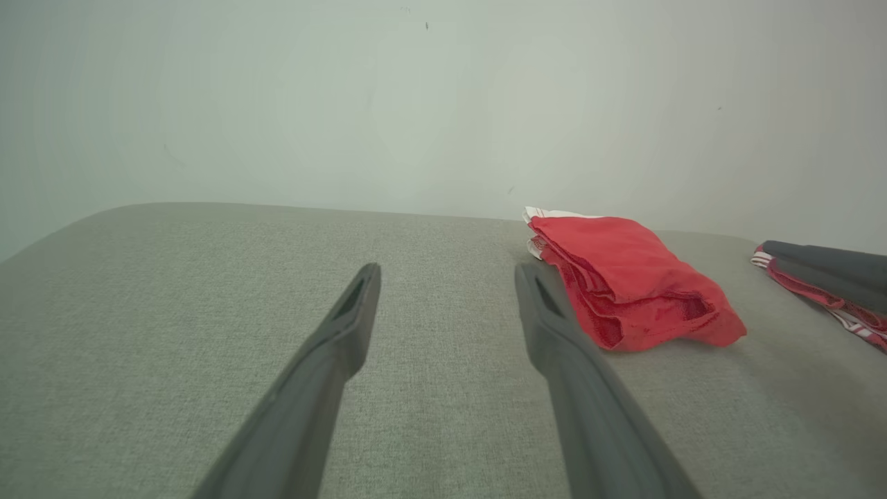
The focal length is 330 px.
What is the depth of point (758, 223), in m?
0.766
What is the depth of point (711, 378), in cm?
26.0
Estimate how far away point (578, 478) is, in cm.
6.3
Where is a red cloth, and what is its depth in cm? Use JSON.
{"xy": [645, 302], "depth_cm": 26.8}
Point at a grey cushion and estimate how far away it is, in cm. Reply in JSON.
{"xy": [168, 299], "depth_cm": 26.3}
